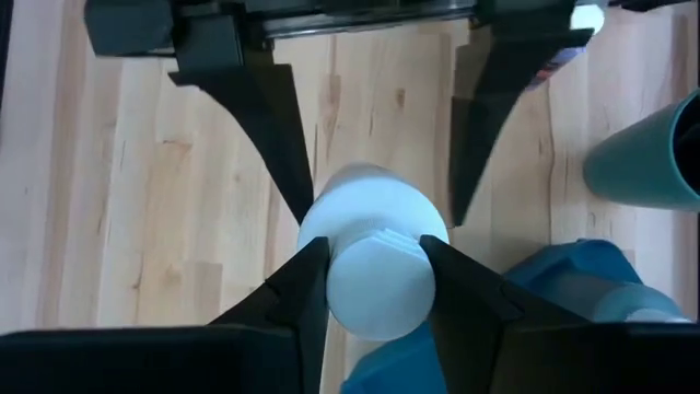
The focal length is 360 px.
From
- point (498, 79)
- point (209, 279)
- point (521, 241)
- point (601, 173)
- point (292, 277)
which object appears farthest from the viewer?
point (209, 279)

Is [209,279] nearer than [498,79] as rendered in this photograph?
No

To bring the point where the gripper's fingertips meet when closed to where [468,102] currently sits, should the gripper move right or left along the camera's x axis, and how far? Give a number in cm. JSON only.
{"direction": "right", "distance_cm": 3.3}

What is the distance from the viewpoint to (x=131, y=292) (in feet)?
1.215

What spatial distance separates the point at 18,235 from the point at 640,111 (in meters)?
0.652

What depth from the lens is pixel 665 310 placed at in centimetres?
19.3

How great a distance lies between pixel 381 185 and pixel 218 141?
30.4cm

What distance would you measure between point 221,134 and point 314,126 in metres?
0.099

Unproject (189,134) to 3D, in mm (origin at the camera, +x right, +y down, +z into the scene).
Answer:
(-167, -66, 376)

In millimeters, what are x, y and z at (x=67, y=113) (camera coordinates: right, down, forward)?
(-311, -92, 391)

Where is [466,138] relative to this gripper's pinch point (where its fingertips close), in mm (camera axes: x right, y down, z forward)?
(33, -40, 22)

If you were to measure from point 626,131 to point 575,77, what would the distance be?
9.2 cm

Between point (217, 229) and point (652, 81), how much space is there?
0.448 m

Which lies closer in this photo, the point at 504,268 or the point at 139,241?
the point at 504,268

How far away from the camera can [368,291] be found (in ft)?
0.291

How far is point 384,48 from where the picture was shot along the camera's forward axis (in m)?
0.364

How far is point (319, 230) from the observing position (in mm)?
112

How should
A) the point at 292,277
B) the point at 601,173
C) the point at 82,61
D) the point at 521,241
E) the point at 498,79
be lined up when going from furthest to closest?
the point at 82,61, the point at 521,241, the point at 601,173, the point at 498,79, the point at 292,277

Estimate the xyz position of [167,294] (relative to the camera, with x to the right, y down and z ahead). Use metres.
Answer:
(-0.186, 0.102, 0.366)

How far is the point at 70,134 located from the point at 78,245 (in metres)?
0.123

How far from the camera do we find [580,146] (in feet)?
1.110

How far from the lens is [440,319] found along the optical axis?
3.52 inches

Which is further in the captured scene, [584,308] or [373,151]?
[373,151]

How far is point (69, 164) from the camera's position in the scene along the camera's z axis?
1.269 ft

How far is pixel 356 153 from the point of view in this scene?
1.176ft

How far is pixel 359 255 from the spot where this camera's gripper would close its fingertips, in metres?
0.023

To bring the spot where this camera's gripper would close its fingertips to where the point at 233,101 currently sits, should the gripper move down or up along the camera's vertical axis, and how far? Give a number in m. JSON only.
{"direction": "up", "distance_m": 0.052}
